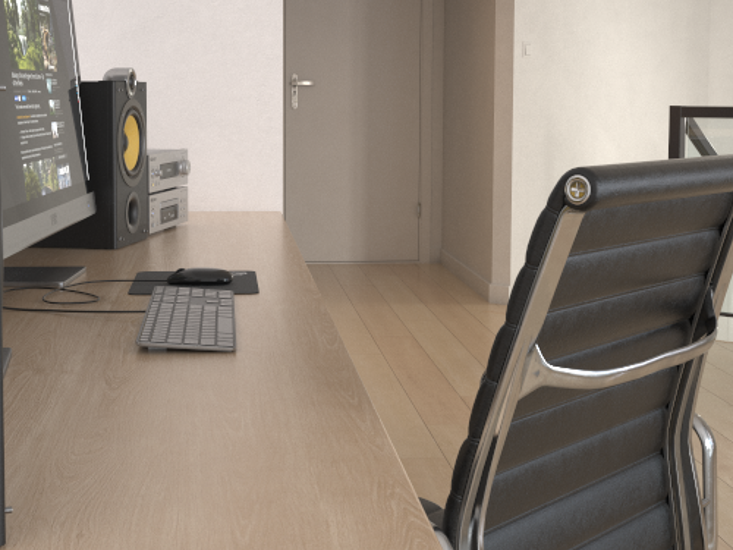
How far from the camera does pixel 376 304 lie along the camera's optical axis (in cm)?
651

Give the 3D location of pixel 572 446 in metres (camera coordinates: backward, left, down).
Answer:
(-1.41, -0.22, 0.18)

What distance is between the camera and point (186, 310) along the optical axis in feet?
5.80

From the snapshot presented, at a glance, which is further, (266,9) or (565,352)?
(266,9)

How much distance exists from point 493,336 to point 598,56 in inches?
82.2

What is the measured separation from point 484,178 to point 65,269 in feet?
15.4

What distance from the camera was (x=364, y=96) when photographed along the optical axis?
790 cm

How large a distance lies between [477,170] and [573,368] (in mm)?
5735

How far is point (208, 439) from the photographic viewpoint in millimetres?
1165

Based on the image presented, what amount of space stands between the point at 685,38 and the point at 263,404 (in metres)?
7.01

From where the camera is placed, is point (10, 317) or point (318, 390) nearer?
point (318, 390)

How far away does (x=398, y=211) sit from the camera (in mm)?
8019

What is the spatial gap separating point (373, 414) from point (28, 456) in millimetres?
331

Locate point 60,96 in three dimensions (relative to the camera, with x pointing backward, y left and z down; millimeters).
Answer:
(-2248, 535, -313)

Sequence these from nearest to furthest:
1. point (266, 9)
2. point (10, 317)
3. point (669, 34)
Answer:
point (10, 317)
point (266, 9)
point (669, 34)

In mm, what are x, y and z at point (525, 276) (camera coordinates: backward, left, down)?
(-1174, -143, 1)

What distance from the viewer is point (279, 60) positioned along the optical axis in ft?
10.8

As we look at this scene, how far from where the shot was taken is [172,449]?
1.13 meters

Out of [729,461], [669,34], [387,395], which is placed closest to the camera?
[729,461]

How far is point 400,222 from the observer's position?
26.3ft

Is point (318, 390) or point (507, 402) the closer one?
point (507, 402)

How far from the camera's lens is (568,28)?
6740 mm

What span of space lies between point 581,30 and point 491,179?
1.01m
